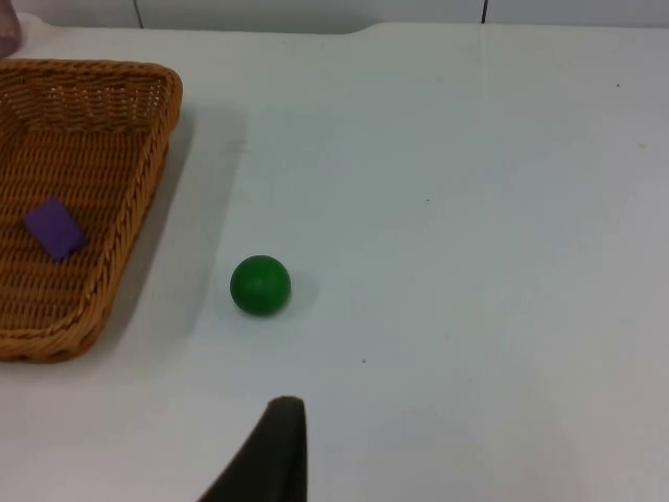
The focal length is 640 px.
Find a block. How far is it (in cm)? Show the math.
Pixel: (55, 229)
Endpoints: (37, 206), (72, 252)
Span in the image = √((72 - 37)² + (252 - 206)²) = 58 px
Actual span ≈ 4.2 cm
Depth = focal length · actual span / span in the image = 640 · 4.2 / 58 = 46.3 cm
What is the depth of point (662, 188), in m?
0.552
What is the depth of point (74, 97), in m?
0.588
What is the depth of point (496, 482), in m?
0.388
